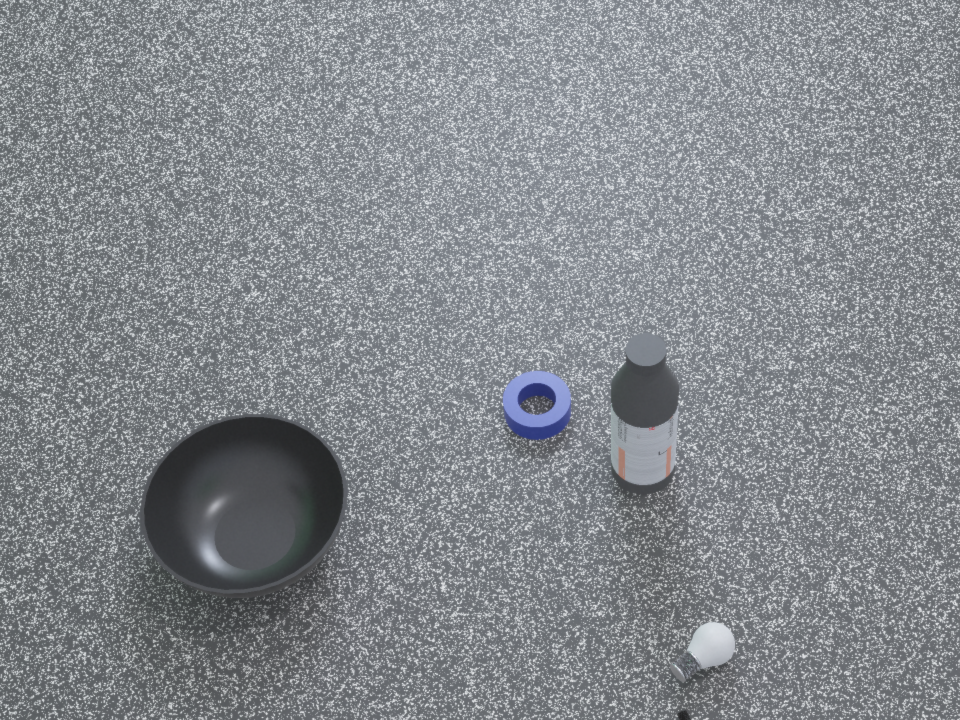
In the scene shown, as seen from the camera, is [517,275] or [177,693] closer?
[177,693]

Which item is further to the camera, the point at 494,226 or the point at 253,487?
the point at 494,226

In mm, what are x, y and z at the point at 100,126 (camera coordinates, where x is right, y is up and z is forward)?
(-364, 224, 1693)

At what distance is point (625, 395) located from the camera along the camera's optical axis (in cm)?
132.3

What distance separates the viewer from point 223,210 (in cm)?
162.1

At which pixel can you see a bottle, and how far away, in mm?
(644, 417), 1327 mm

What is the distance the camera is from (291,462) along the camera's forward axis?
4.693 ft

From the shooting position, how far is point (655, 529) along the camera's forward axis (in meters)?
1.399

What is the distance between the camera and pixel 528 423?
1.442m

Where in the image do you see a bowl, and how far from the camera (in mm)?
(244, 505), 1431 mm

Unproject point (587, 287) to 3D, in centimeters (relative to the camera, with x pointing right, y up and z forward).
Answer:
(9.4, 6.3, 154.3)

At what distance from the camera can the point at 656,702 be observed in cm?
131.4

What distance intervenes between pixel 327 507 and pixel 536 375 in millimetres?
208

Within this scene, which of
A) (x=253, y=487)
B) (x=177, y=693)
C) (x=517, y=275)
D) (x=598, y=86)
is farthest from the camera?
(x=598, y=86)

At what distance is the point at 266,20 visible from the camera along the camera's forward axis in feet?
5.784

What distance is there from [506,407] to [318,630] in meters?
0.241

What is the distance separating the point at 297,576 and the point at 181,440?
159mm

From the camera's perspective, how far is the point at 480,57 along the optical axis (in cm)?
171.4

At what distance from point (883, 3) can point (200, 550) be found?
2.804ft
